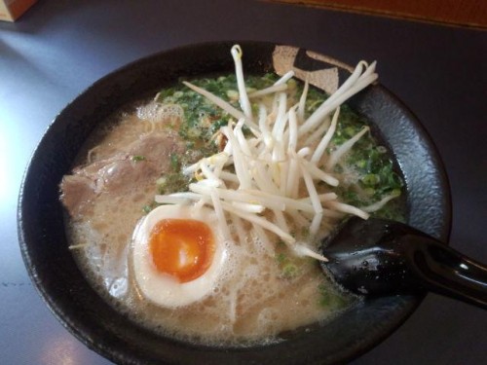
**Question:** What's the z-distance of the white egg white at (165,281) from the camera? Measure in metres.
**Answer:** 0.366 metres, roughly.

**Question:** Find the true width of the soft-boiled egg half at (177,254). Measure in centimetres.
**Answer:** I'd estimate 4.8 centimetres.

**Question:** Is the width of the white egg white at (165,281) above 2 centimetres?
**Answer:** Yes.

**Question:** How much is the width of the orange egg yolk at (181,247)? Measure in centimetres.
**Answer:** It measures about 3.4 centimetres.

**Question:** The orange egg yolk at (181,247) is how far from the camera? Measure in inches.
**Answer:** I'd say 14.7 inches.

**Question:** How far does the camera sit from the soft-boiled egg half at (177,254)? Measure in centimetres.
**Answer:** Roughly 37.1 centimetres from the viewpoint.

